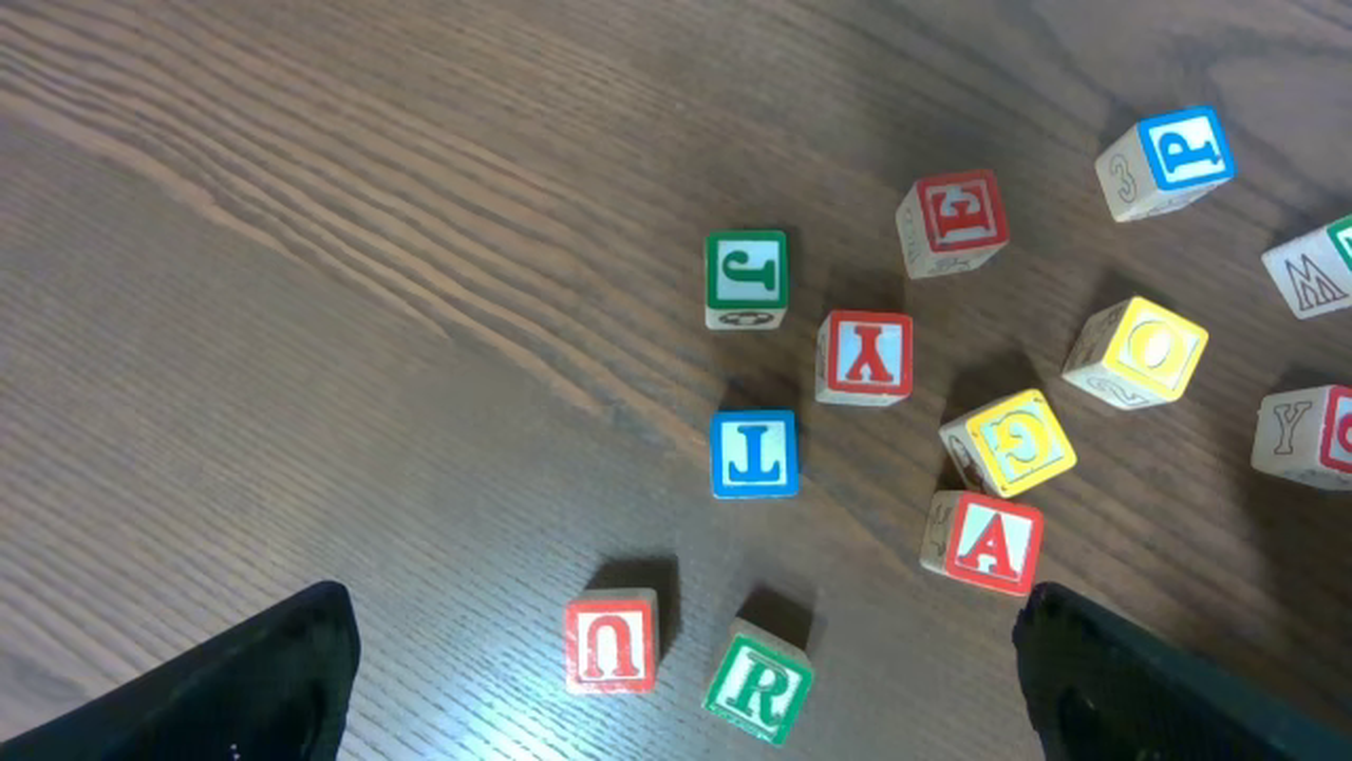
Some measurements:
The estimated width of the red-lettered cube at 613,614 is 3.2 centimetres.
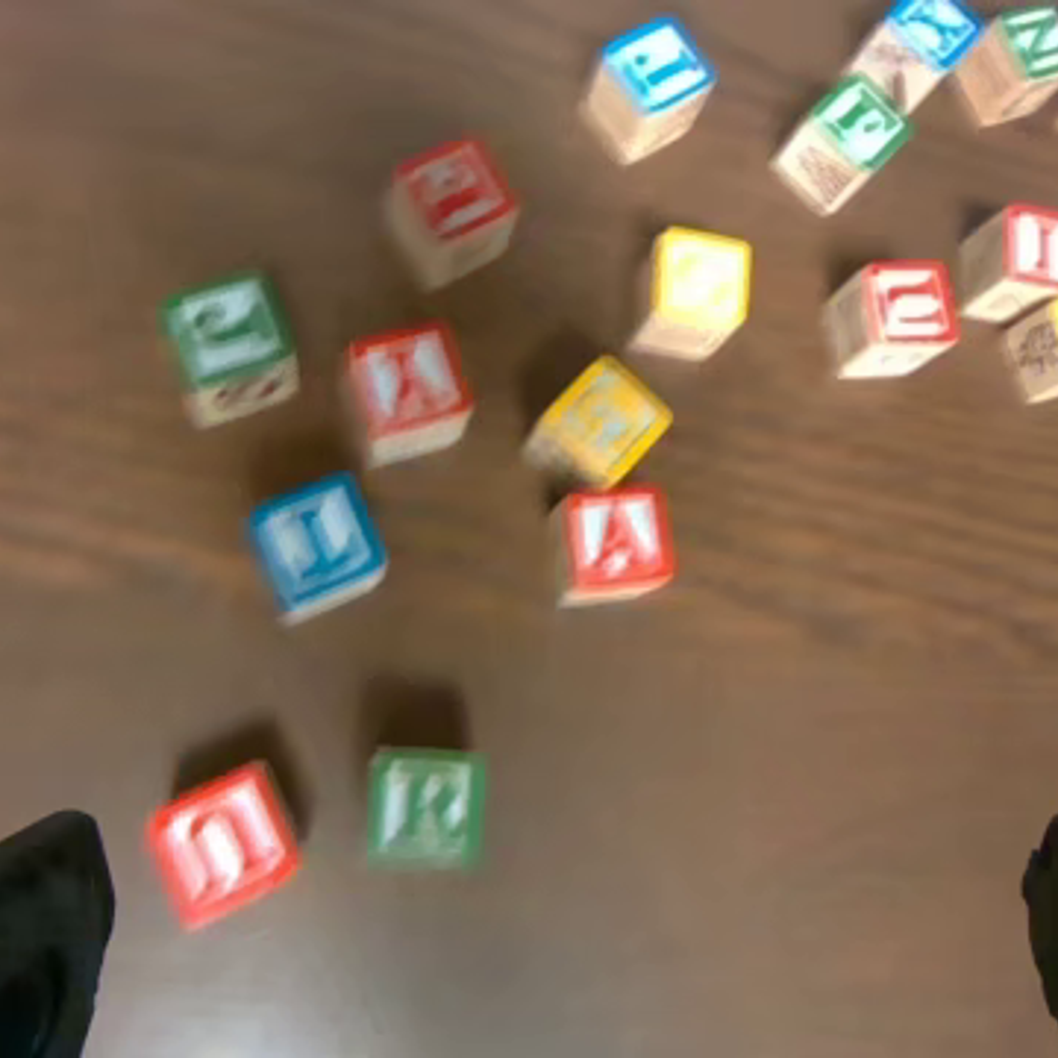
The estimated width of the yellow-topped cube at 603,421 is 3.8 centimetres.
